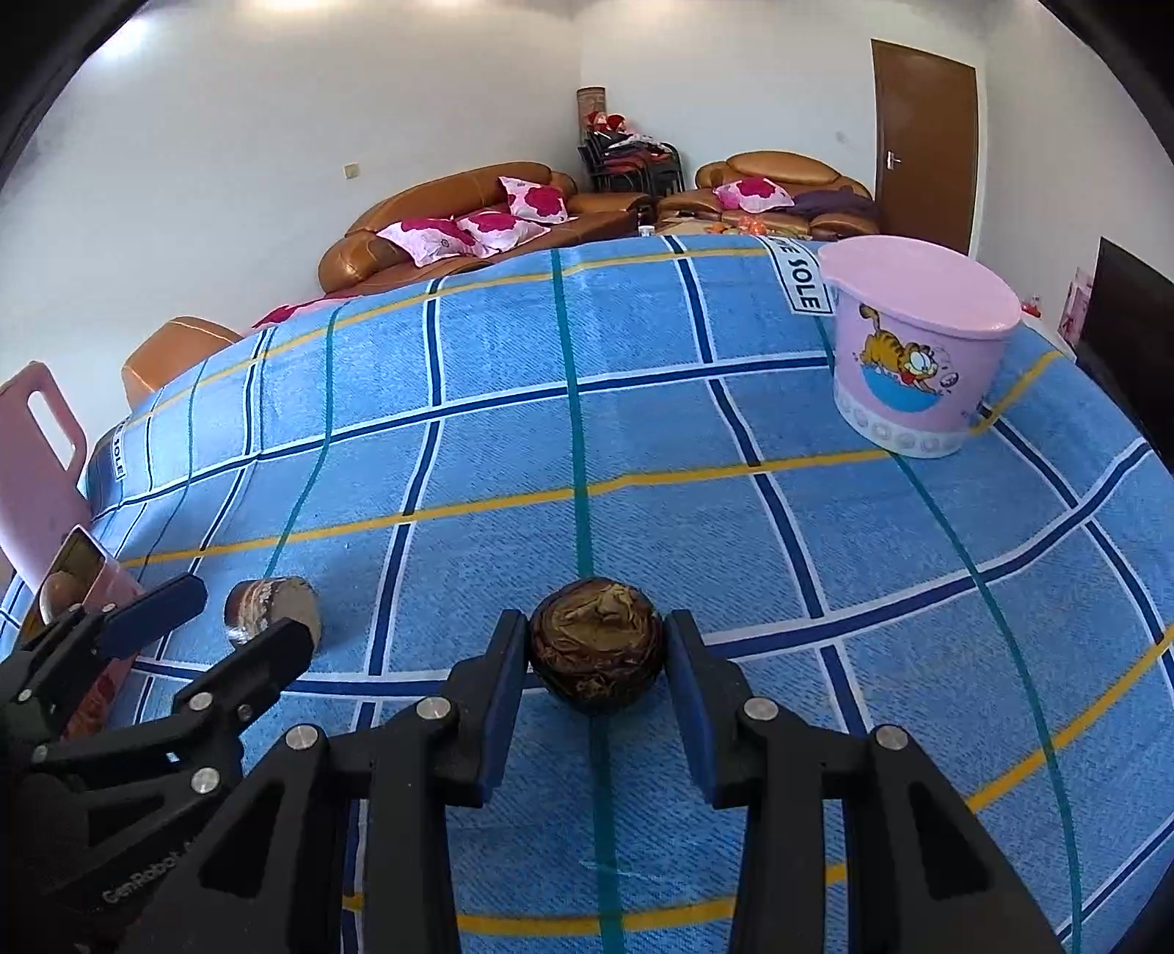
[request] Does a tool sliding straight from the pink cartoon cup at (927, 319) to the wrinkled brown fruit at (596, 641) move toward the image's left edge?
Options: yes | no
[reply] yes
[request] A lid slides in horizontally and hides the wrinkled brown fruit at (596, 641) only after hiding the pink cartoon cup. From which side of the image does it enter: right or left?
Options: right | left
[reply] right
